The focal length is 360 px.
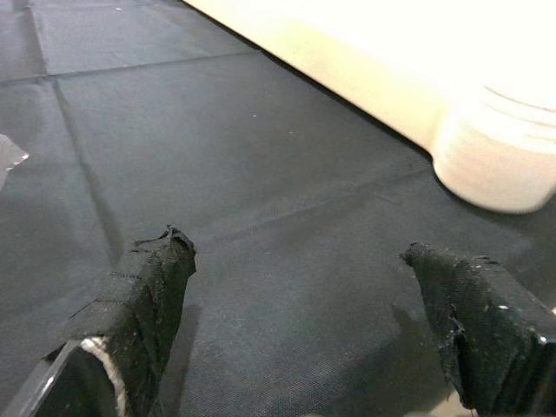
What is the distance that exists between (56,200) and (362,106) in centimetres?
19.7

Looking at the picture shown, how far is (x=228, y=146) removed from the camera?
21.6 centimetres

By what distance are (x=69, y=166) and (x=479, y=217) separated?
0.717ft

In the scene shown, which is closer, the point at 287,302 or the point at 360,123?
the point at 287,302

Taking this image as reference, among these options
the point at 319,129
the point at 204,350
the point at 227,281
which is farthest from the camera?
the point at 319,129

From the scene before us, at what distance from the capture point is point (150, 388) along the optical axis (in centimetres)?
7.5

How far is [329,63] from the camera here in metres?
0.26

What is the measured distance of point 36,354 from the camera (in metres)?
0.12

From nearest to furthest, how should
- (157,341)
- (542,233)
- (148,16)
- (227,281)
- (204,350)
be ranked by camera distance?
(157,341) < (204,350) < (227,281) < (542,233) < (148,16)

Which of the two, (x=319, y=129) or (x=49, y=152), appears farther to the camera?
(x=319, y=129)

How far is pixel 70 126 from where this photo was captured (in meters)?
0.22

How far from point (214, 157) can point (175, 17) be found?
10.46 inches

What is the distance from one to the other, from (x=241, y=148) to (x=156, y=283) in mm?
148

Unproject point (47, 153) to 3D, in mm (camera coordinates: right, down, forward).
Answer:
(-130, -32, 199)

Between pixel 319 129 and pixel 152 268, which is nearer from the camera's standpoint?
pixel 152 268

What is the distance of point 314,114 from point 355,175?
0.235 feet

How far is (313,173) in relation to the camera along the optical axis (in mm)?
200

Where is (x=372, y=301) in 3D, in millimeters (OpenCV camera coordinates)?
(38, 36, 140)

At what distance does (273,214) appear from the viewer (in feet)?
0.57

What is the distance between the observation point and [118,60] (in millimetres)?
299

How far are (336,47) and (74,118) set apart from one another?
0.18 metres

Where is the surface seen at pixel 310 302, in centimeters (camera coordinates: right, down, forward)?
(1.3, 3.6, 13.8)

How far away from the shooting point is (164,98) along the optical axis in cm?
25.6
